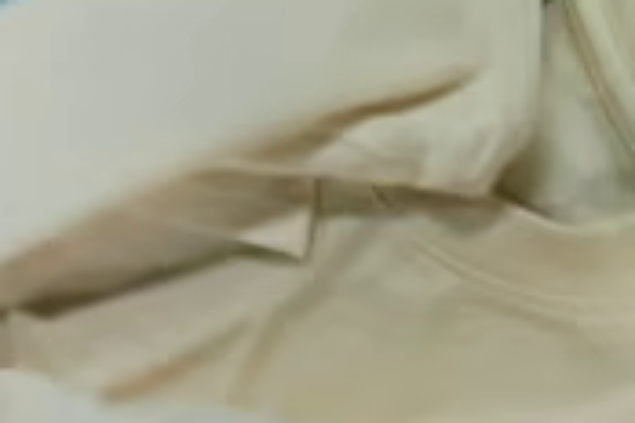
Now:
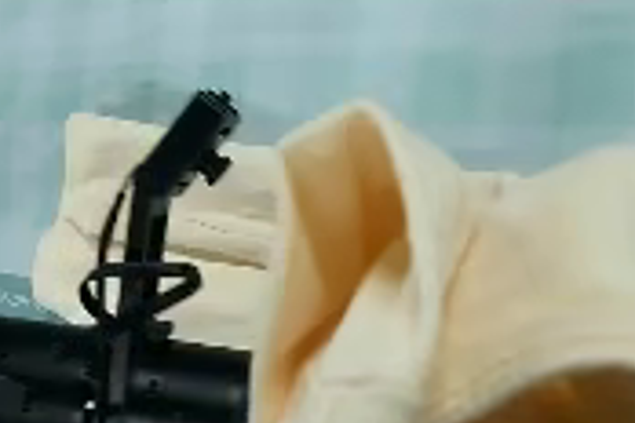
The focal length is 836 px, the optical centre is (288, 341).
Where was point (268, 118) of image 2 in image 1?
out of view
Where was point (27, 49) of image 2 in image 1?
out of view
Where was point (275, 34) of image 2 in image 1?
out of view
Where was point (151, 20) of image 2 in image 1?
out of view
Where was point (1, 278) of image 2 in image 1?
out of view
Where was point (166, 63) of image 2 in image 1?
out of view
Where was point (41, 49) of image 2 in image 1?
out of view
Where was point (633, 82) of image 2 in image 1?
out of view
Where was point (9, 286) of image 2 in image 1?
out of view
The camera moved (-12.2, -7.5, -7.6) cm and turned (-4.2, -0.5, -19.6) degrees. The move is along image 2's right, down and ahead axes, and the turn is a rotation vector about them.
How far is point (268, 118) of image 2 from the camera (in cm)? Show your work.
In image 1: out of view, so can't triangulate
Depth by eye ≈ 49.4 cm
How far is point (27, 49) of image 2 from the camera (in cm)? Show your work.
In image 1: out of view, so can't triangulate
Depth by eye ≈ 63.9 cm
